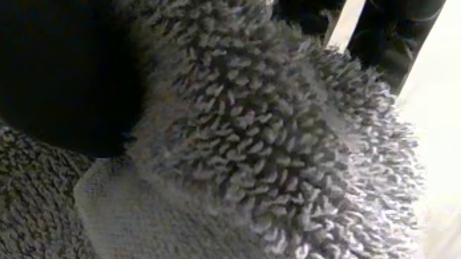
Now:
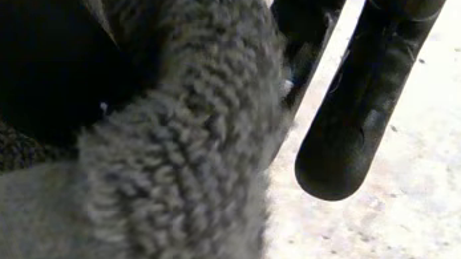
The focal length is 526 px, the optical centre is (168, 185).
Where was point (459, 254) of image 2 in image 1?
out of view
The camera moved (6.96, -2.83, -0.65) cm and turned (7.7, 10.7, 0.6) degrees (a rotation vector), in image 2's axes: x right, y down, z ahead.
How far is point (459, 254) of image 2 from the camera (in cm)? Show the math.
In image 1: out of view, so can't triangulate
Depth by eye ≈ 65.4 cm
